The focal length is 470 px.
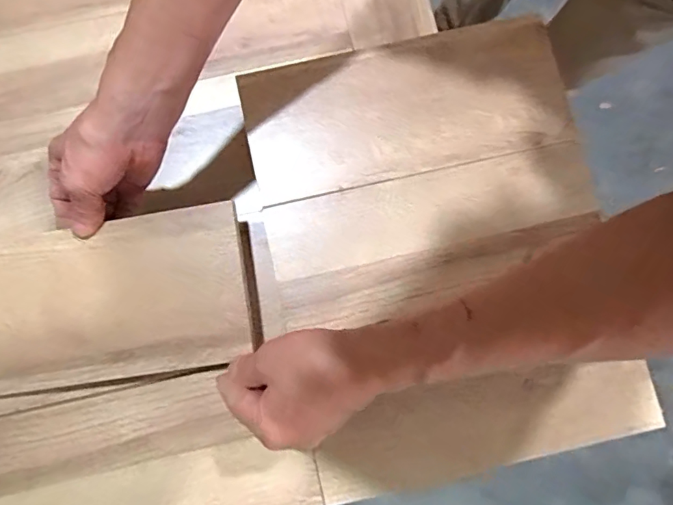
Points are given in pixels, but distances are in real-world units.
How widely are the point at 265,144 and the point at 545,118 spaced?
0.265 meters

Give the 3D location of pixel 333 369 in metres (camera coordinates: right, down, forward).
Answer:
(-0.002, 0.070, 0.290)

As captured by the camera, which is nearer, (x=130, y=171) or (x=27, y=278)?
(x=130, y=171)

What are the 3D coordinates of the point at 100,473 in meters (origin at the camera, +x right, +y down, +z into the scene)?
(-0.201, 0.187, 0.400)

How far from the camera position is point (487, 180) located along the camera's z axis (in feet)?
1.464

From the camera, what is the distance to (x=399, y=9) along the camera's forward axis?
28.96 inches

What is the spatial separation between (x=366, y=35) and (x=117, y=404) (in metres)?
0.615

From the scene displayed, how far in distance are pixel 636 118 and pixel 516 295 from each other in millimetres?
1193

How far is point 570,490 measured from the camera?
1113mm

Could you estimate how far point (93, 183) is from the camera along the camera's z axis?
1.142 feet

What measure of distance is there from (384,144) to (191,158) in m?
0.211

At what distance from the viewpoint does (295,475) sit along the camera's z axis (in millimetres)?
412

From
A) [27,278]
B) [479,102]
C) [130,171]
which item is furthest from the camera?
[479,102]

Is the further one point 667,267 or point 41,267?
point 41,267

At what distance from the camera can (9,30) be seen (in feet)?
2.247

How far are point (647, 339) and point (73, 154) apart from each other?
1.233 ft

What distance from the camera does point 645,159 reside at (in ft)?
3.892

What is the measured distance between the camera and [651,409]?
1.439ft

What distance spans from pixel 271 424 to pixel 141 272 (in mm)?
175

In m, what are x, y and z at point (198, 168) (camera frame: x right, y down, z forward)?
(-0.151, -0.092, 0.501)

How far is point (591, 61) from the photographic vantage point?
2.025ft

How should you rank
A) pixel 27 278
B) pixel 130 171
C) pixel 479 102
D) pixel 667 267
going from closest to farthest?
1. pixel 667 267
2. pixel 130 171
3. pixel 27 278
4. pixel 479 102

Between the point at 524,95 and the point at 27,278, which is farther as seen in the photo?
the point at 524,95
